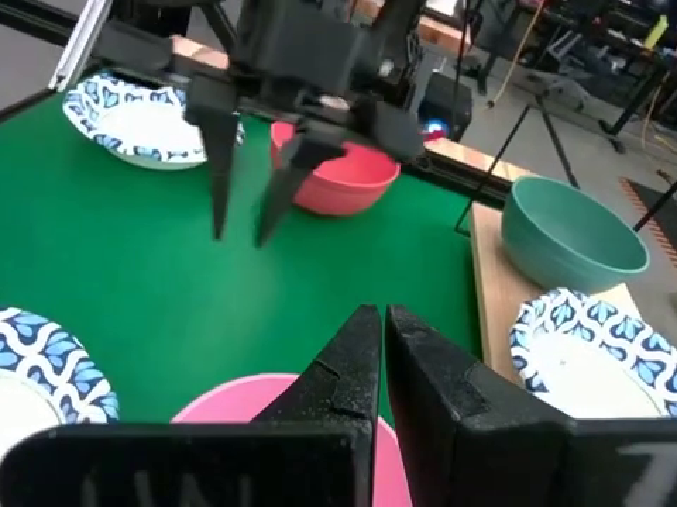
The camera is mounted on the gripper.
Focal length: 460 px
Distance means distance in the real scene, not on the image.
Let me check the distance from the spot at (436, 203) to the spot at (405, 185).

5.0 centimeters.

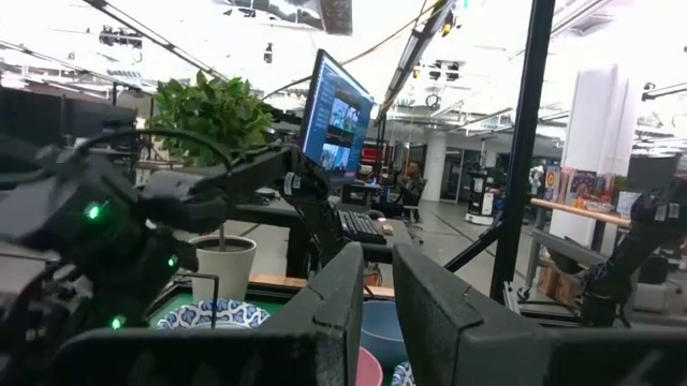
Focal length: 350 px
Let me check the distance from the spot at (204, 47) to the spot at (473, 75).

405.4 centimeters.

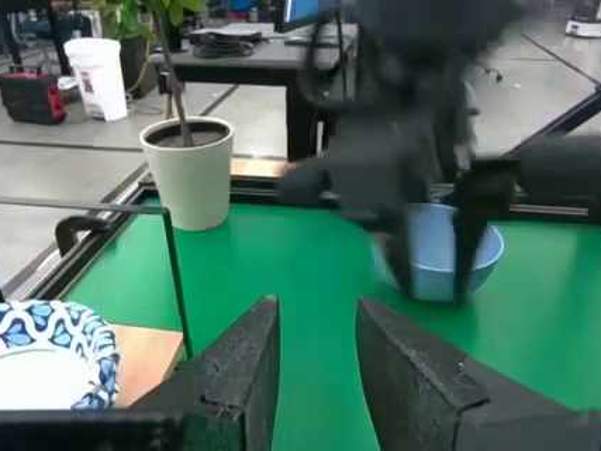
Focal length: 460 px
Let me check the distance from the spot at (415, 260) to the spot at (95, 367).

41.4 centimeters.

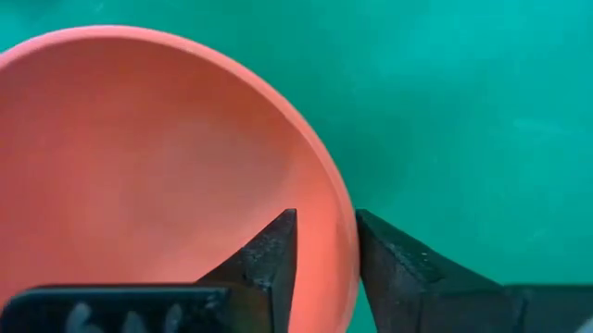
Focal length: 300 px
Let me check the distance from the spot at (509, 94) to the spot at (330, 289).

13.6 centimeters.

